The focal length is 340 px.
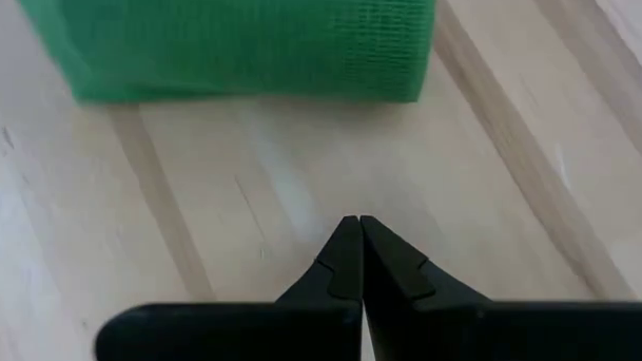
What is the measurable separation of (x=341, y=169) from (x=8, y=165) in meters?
0.130

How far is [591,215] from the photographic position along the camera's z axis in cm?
11.3

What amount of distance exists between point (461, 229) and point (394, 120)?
4.5cm

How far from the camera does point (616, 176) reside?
11.4 centimetres

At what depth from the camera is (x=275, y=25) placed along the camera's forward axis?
90mm

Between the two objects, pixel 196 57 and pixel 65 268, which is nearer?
pixel 196 57

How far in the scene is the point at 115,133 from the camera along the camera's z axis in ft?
0.431

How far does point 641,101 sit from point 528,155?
1.71 inches

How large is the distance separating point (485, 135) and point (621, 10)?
6.8cm

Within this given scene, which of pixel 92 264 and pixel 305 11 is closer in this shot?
pixel 305 11

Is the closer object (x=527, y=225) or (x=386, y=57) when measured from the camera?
(x=386, y=57)

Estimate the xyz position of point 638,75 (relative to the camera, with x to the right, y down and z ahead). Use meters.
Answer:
(0.112, -0.037, 0.117)

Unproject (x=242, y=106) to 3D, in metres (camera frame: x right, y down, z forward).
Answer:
(-0.029, -0.028, 0.128)

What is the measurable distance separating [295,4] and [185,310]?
0.257ft

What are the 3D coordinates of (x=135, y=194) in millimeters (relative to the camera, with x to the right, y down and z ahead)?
(-70, 5, 128)

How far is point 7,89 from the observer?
0.137 m

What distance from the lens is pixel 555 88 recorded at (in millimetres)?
119

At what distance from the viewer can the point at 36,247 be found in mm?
129

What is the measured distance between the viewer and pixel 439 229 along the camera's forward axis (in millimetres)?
117

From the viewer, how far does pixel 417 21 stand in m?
0.088

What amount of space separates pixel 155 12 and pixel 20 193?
0.317 feet
